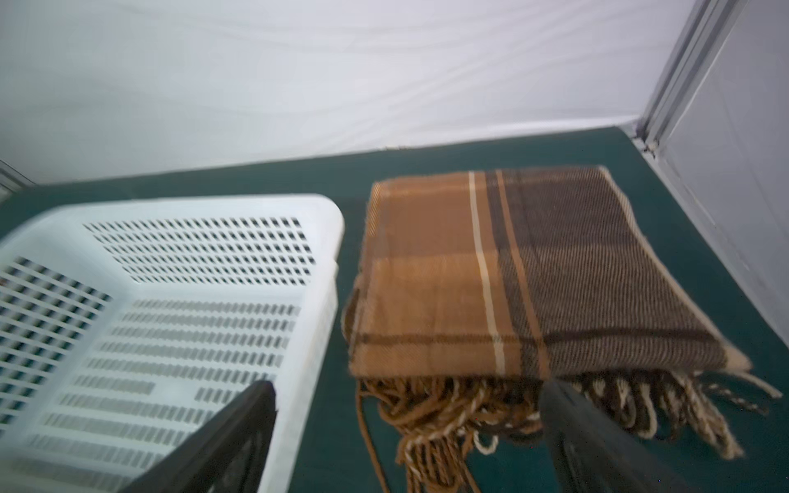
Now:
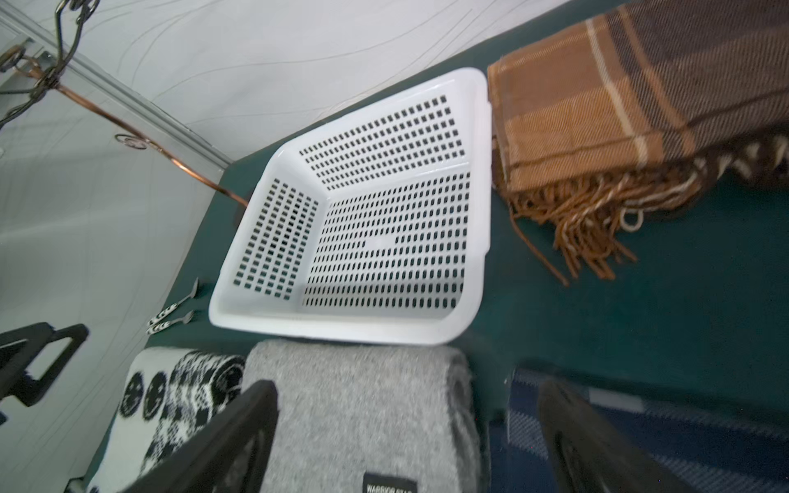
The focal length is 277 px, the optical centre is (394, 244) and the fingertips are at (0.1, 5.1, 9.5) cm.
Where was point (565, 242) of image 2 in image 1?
[408, 462]
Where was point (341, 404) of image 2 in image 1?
out of view
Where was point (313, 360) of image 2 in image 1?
out of view
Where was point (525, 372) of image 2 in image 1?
out of view
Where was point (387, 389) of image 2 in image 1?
out of view
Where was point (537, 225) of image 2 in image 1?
[383, 421]
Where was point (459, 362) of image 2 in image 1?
out of view
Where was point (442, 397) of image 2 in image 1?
out of view
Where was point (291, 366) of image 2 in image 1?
out of view
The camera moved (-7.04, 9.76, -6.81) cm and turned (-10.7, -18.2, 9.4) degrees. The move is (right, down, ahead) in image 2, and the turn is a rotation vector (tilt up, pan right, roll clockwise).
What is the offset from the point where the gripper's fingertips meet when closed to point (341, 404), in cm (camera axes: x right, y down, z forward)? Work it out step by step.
Same point in image 1: out of view, so can't triangulate
Estimated depth ≈ 26.4 cm
Right of the camera ≈ -5.1 cm
Down from the camera ≈ 14.2 cm
From the fingertips = (right, down, depth) - fingertips = (-5.1, 14.2, 26.4) - (0.1, 5.1, 9.5) = (-5.2, 9.1, 16.9) cm
Between the fingers? no
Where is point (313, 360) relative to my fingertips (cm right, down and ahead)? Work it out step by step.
Same point in image 1: out of view, so can't triangulate
Estimated depth ≈ 30.6 cm
Right of the camera ≈ -9.0 cm
Down from the camera ≈ 12.0 cm
From the fingertips = (right, down, depth) - fingertips = (-9.0, 12.0, 30.6) - (0.1, 5.1, 9.5) = (-9.1, 6.9, 21.1) cm
Between the fingers? no
